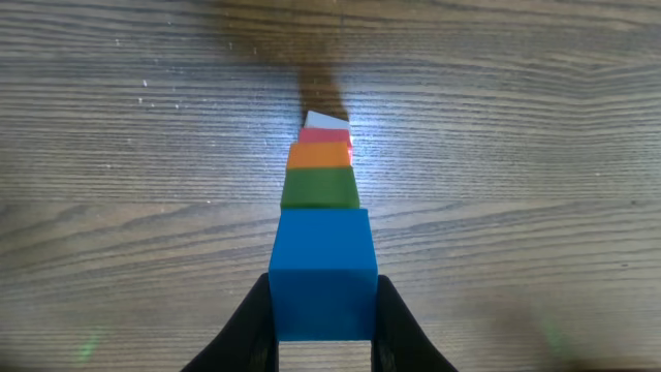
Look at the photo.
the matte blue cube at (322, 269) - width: 2.5 cm
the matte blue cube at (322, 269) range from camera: 8.0 cm
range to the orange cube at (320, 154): 13.8 cm
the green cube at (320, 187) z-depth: 12.1 cm
